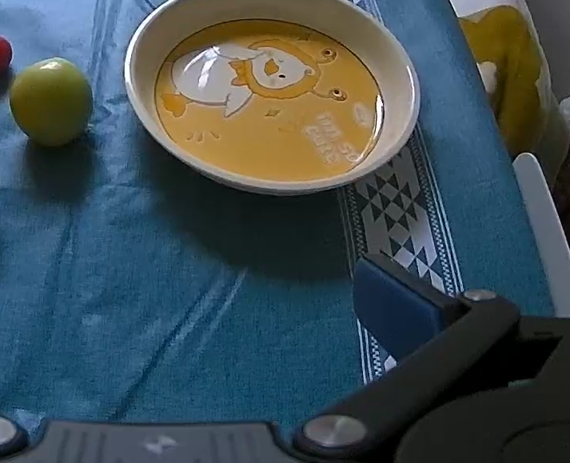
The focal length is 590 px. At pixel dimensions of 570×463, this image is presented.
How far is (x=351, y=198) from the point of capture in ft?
1.24

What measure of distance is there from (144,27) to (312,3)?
13.7 cm

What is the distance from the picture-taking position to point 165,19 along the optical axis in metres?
0.40

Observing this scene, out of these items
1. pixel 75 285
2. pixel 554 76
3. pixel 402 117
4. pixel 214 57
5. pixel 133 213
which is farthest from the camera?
pixel 554 76

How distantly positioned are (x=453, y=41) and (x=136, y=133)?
270 millimetres

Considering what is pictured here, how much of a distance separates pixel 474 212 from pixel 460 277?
4.9 centimetres

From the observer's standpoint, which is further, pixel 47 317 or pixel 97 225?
pixel 97 225

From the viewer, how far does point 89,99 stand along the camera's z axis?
350 millimetres

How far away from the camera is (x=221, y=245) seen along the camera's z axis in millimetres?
347

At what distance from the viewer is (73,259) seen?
0.33 metres

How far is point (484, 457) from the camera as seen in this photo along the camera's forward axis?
2.30 inches

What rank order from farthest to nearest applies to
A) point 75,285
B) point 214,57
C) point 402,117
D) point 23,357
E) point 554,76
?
point 554,76 → point 214,57 → point 402,117 → point 75,285 → point 23,357

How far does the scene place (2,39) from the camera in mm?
380

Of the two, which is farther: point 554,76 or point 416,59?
point 554,76

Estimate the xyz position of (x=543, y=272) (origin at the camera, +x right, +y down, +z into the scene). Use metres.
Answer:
(0.165, 0.031, 0.354)

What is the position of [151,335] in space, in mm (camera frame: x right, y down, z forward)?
(-69, 57, 311)

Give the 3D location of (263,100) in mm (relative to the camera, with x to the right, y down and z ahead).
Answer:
(-14, -90, 405)

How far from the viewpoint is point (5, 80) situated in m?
0.39

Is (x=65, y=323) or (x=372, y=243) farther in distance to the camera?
(x=372, y=243)

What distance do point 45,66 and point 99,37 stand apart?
0.321 ft

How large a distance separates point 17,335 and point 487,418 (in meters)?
0.28

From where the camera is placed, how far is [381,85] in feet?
1.38

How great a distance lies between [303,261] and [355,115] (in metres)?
0.12
